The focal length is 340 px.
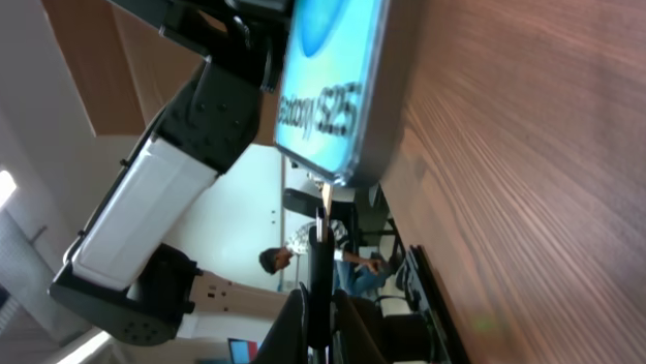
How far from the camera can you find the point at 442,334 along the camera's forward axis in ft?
1.47

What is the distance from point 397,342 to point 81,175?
2.95 metres

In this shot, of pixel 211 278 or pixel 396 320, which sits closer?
pixel 211 278

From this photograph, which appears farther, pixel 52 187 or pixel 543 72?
pixel 52 187

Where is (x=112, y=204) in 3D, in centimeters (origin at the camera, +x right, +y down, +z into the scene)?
(-17.1, 1.8, 26.9)

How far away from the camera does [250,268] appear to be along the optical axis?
351.7cm

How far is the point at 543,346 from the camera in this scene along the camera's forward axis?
30.3 cm

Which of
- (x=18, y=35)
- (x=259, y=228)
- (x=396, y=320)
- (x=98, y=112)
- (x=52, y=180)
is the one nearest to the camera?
(x=396, y=320)

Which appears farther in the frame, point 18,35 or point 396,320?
point 18,35

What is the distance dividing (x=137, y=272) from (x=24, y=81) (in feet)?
8.79

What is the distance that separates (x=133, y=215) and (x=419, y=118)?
46.5cm

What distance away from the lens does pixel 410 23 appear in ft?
0.16

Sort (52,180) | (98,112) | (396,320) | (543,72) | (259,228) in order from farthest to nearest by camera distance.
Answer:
(259,228) → (52,180) → (98,112) → (396,320) → (543,72)

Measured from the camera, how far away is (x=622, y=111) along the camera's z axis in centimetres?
23.3

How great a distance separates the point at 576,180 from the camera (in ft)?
0.88

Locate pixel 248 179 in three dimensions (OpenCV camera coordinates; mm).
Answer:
(-650, -22, 2930)

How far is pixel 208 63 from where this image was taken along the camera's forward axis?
0.21 metres

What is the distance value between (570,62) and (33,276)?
3.08 meters

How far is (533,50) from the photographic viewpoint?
31.5cm

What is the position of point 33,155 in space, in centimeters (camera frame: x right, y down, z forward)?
(-210.3, -19.1, 239.3)

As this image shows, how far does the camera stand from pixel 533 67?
315 mm

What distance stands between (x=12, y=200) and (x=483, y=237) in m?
2.93

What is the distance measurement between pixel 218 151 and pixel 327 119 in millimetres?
195
